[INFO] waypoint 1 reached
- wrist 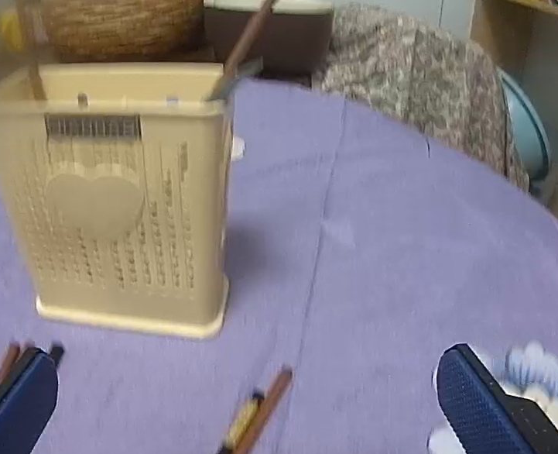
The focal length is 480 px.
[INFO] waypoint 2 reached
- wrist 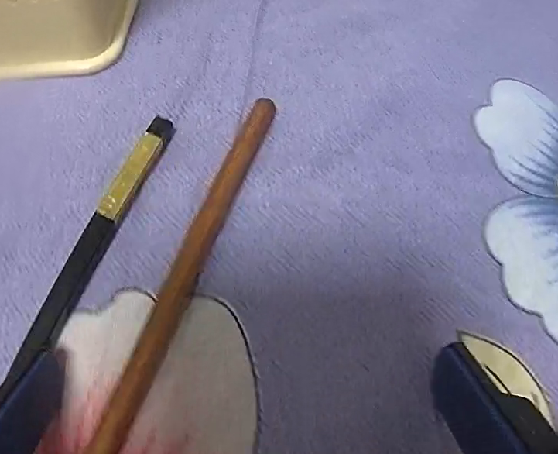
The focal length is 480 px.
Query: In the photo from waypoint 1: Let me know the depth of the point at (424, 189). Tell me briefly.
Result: The point at (424, 189) has a depth from the camera of 473 mm.
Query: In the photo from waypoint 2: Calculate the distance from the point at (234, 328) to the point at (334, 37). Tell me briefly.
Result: The 3D distance between the point at (234, 328) and the point at (334, 37) comes to 128 mm.
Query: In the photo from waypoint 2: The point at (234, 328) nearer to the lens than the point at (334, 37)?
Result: yes
